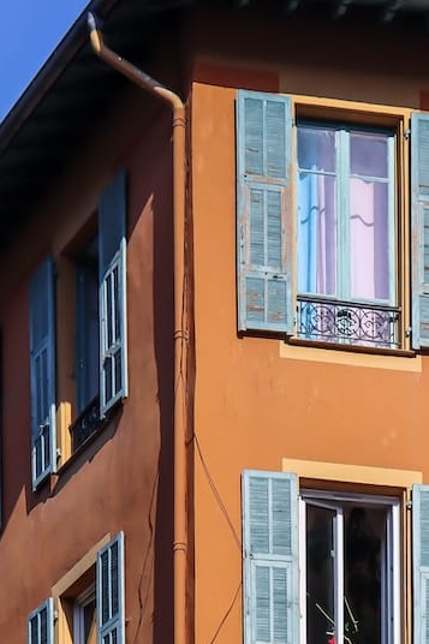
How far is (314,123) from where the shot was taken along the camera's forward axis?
26.3 meters

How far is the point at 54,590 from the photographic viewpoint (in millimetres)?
27489

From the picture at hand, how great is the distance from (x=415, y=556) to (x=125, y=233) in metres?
3.72

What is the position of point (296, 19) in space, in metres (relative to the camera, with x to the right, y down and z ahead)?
(0.64, -2.37, 26.24)

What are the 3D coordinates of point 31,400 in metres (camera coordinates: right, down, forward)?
(-1.56, 0.67, 28.52)

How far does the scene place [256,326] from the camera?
25398mm

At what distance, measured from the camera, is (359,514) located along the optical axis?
25.5 meters

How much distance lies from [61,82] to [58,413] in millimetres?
2836

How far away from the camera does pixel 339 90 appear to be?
2622 centimetres

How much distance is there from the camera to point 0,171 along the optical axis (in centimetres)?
2856

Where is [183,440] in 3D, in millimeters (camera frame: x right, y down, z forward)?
(-235, 889, 25070)

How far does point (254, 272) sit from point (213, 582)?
8.19ft

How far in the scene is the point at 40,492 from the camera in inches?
1111

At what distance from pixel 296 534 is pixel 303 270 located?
87.1 inches

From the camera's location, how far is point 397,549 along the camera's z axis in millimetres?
25224

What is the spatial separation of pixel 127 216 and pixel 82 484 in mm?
2238

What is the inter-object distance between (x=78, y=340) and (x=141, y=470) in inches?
98.6

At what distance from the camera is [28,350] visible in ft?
94.8
